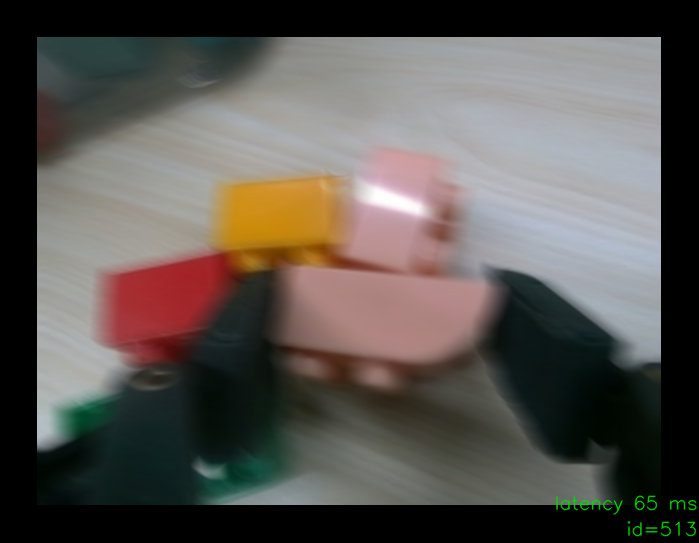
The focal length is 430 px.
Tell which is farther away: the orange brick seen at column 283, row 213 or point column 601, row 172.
point column 601, row 172

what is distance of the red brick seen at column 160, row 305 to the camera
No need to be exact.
about 103 millimeters

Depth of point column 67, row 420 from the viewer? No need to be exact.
about 88 millimeters

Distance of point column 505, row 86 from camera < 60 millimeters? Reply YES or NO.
NO

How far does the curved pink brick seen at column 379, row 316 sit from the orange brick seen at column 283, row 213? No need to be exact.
about 41 millimeters

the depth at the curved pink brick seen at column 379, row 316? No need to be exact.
about 80 millimeters

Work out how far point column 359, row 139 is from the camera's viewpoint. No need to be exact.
about 149 millimeters

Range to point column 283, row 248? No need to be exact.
about 104 millimeters

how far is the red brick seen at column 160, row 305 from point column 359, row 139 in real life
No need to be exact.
about 87 millimeters

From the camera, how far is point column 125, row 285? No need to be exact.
about 106 millimeters

